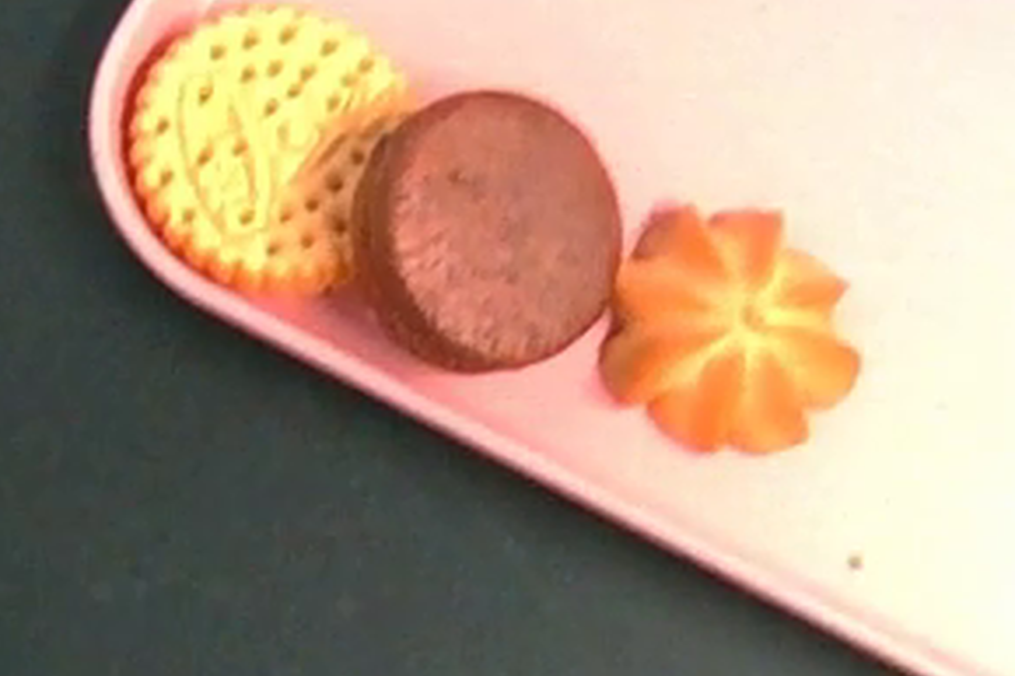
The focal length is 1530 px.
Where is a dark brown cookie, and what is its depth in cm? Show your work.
Pixel: (481, 194)
Endpoints: (488, 92), (488, 369)
Span in the image = 369 − 92 = 277 px
Real span ≈ 4.3 cm
Distance from the camera = focal length × real span ÷ span in the image = 1530 × 4.3 ÷ 277 = 23.8 cm
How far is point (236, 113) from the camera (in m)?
0.247
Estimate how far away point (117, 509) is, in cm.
25.0
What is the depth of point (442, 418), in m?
0.242
